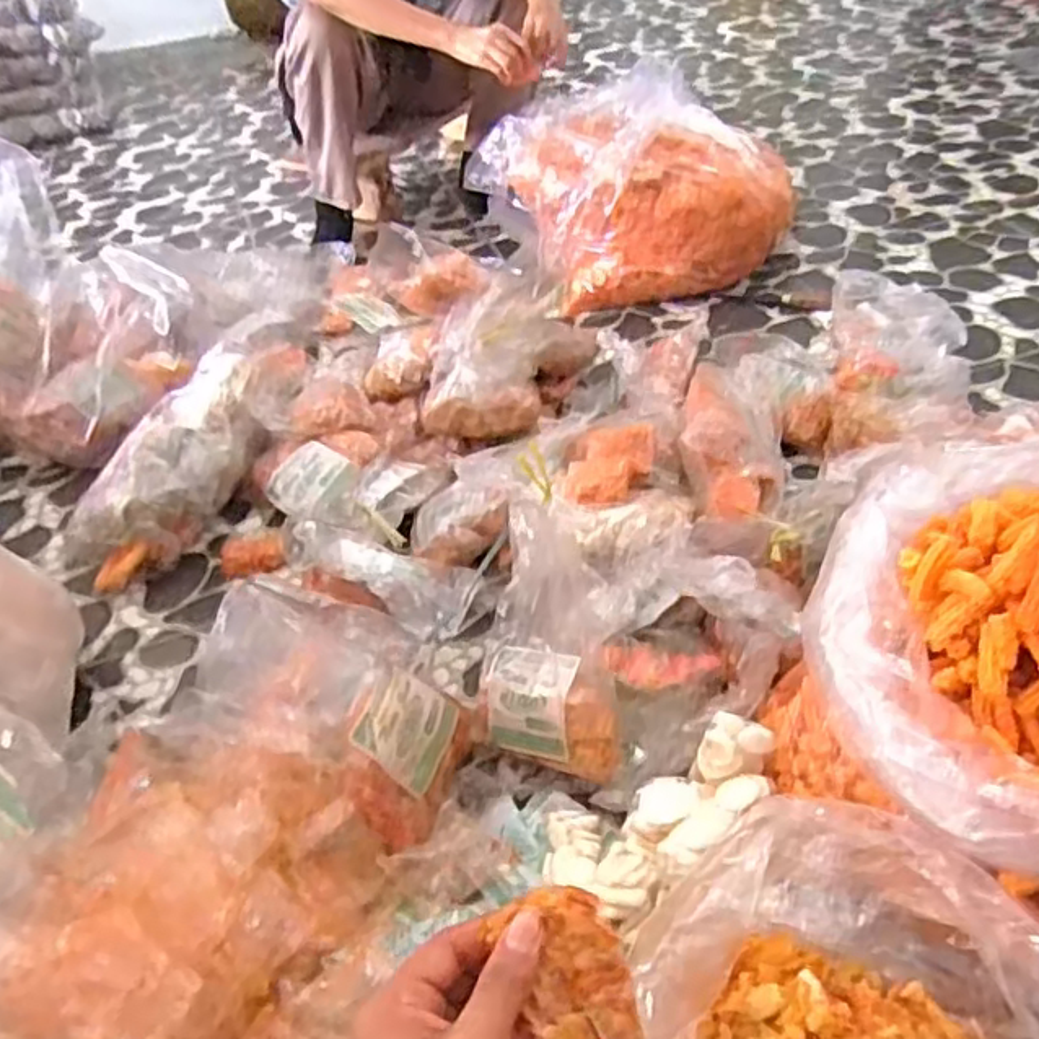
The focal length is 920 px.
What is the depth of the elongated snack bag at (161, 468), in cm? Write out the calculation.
Opposite edges: (249, 355), (74, 566)
Physical size ≈ 33.4 cm
Size in pixels = √((249 - 74)² + (566 - 355)²) = 274 px
Depth = focal length × physical size / size in pixels = 920 × 33.4 / 274 = 112.1 cm
